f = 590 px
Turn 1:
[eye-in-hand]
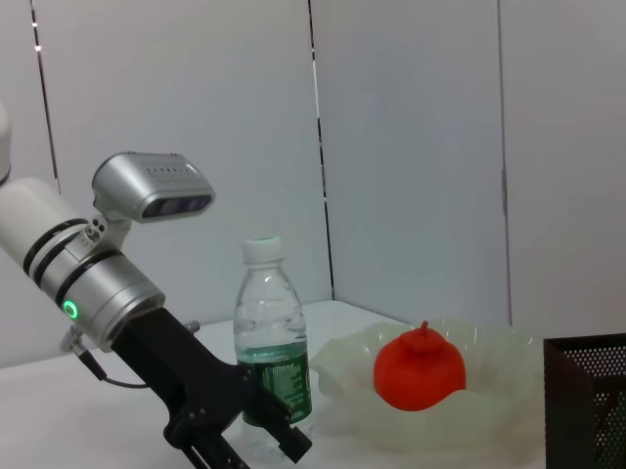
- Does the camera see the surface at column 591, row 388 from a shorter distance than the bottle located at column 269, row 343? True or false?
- True
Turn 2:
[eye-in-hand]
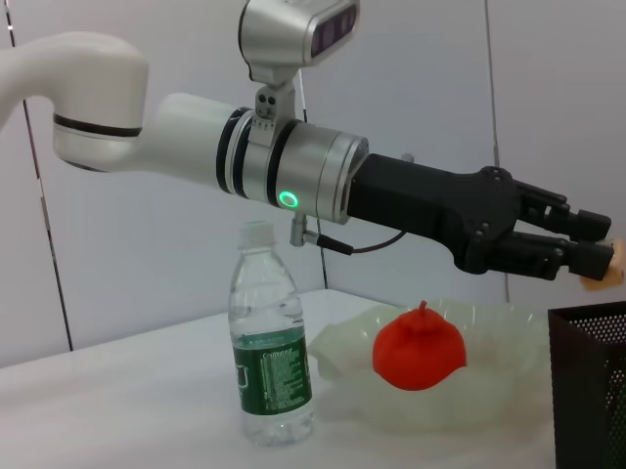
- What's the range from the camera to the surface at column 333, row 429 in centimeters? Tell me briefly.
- Somewhere near 48.9 centimetres.
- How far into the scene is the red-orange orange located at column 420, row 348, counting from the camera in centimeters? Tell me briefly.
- Roughly 52.3 centimetres.
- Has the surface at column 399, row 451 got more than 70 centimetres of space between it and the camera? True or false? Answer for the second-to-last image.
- False
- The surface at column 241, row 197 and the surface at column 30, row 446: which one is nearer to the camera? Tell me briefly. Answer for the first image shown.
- The surface at column 30, row 446 is in front.
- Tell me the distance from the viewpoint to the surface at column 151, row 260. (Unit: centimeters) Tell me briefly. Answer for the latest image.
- Depth: 86.1 centimetres.
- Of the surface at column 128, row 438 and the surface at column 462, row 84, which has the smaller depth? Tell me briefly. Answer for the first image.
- the surface at column 128, row 438
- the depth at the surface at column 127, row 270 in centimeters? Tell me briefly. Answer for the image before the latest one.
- Estimated at 42.1 centimetres.
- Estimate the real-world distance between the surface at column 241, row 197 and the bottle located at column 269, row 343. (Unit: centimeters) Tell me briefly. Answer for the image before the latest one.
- About 47.6 centimetres apart.
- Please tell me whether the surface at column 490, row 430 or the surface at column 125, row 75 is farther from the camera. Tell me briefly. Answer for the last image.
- The surface at column 490, row 430 is further away.
